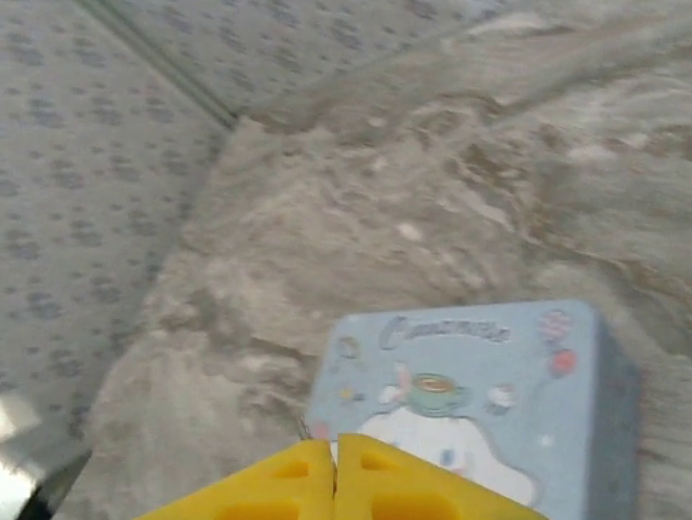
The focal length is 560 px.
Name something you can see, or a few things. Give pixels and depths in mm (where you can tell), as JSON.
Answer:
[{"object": "box", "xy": [497, 385], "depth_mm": 276}, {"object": "key", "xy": [303, 423]}]

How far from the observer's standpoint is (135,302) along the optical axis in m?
0.841

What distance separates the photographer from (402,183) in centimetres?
53.4

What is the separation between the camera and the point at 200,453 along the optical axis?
0.520 m

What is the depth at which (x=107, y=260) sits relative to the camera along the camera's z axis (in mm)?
810

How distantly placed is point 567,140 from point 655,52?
0.089 meters

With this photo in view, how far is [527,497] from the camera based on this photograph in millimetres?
241

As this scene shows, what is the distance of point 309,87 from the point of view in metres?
0.781

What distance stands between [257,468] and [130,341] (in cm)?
71.8

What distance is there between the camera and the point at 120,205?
82.7 centimetres

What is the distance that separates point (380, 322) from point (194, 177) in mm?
653

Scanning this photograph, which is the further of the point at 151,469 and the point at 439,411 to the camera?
the point at 151,469

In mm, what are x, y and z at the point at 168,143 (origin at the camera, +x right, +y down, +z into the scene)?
(-286, -189, 886)

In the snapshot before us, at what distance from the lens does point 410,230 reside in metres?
0.491

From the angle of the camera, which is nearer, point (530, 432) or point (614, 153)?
point (530, 432)

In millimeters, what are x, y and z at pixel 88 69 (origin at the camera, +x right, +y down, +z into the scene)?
(-378, -281, 799)

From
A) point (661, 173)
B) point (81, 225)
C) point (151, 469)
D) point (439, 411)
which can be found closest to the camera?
point (439, 411)

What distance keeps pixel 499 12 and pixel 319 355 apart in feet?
1.306
